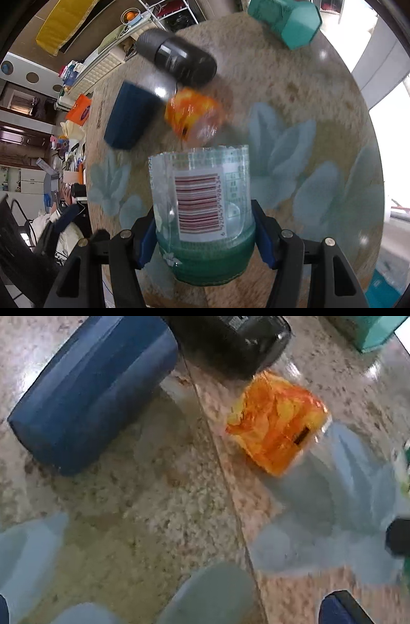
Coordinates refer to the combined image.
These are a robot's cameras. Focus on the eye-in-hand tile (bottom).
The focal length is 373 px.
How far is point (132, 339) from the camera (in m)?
0.228
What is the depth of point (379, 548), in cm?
26.5
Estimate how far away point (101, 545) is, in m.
0.235
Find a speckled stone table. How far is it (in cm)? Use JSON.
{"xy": [117, 509], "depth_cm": 24.7}
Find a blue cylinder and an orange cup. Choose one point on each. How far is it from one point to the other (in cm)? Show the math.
Blue cylinder: pixel (93, 385), depth ≈ 21.8 cm
Orange cup: pixel (277, 430), depth ≈ 22.9 cm
Offset across the image ≈ 11.9 cm
Depth offset = 22.9 - 21.8 = 1.1 cm
Total distance = √(offset across the image² + depth offset²) = √(11.9² + 1.1²) = 12.0 cm
